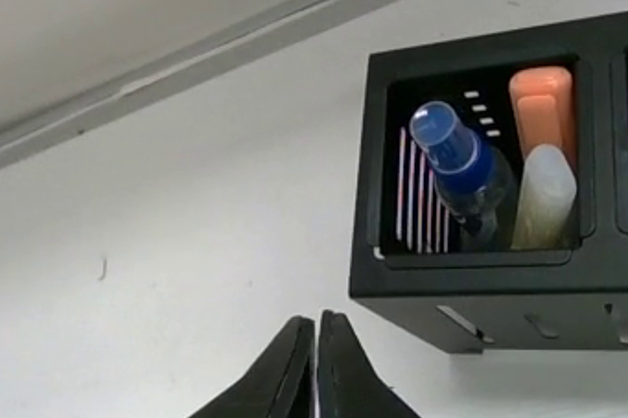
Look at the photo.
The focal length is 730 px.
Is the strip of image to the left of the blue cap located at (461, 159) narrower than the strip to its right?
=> no
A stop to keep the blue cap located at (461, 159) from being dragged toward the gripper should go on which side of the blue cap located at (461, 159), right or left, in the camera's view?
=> left
